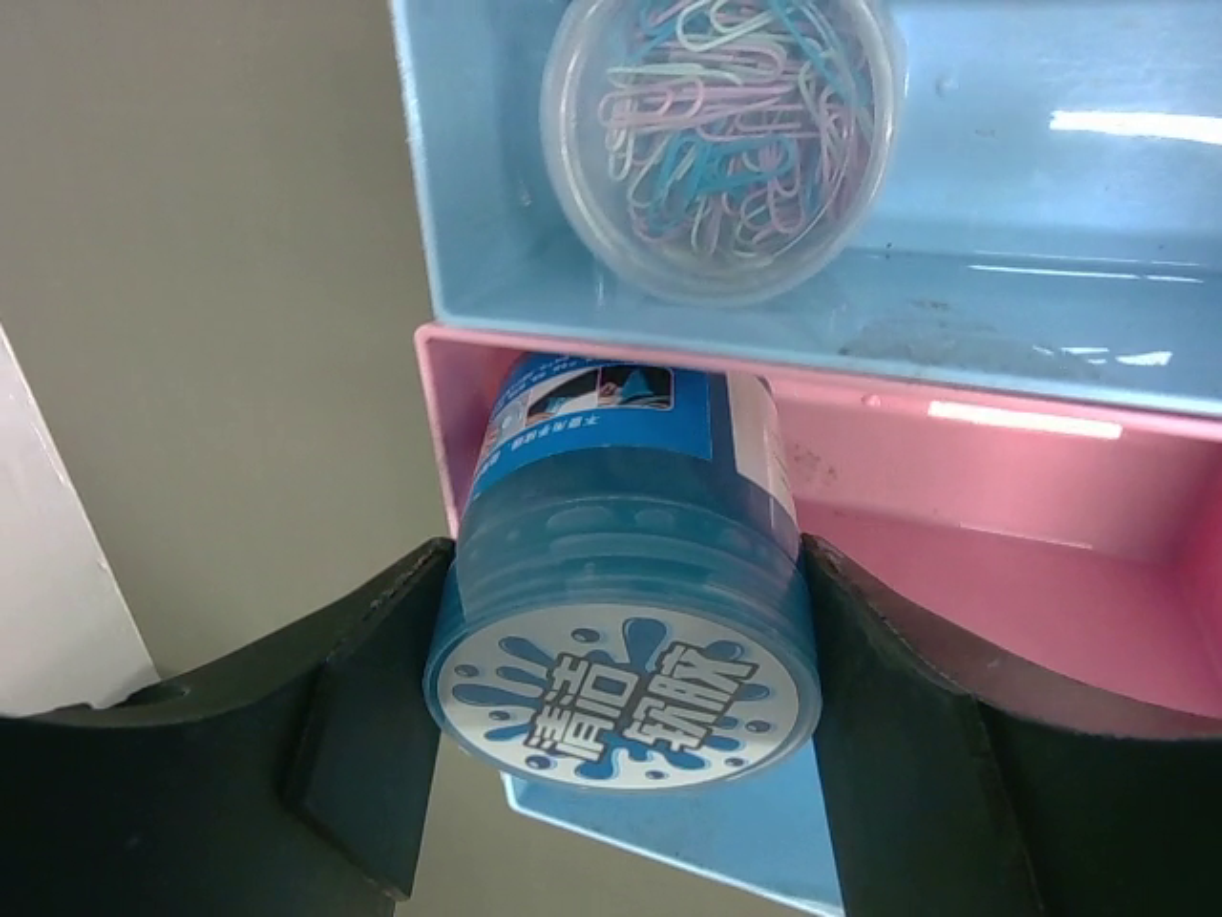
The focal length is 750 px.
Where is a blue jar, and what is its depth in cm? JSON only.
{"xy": [625, 640], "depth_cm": 10.1}
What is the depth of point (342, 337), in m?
0.244
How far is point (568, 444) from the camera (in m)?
0.118
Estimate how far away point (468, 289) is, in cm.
13.8
